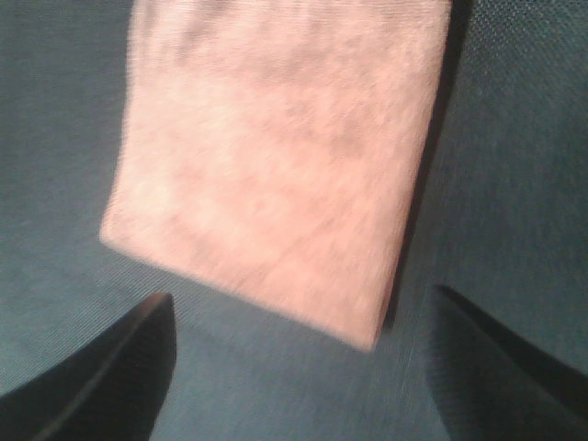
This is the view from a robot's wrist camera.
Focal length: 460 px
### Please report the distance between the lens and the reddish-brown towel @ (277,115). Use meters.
0.220

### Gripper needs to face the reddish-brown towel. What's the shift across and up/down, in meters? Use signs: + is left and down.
[0.006, -0.034]

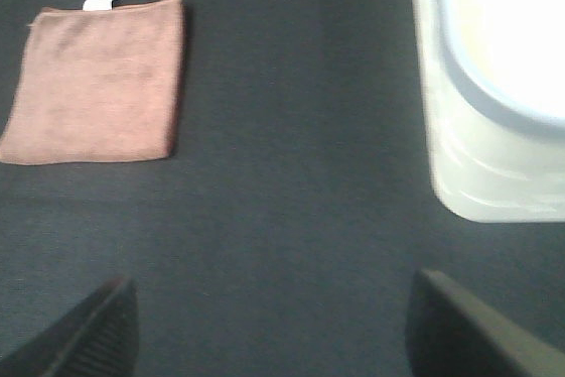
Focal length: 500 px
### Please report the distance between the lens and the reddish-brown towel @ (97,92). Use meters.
0.492

